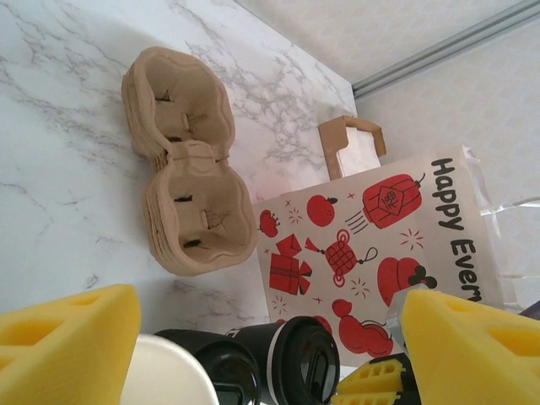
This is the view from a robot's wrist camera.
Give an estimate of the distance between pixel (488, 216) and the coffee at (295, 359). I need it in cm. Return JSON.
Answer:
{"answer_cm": 21.0}
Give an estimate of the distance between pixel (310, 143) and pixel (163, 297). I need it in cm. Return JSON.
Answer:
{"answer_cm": 40.3}
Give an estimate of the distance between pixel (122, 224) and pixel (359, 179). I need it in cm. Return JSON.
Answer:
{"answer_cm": 24.5}
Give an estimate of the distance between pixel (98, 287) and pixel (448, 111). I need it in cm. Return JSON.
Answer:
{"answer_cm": 79.6}
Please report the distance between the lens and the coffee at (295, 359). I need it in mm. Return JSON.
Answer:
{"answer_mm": 286}
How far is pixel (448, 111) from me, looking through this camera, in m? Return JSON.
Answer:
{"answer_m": 0.766}
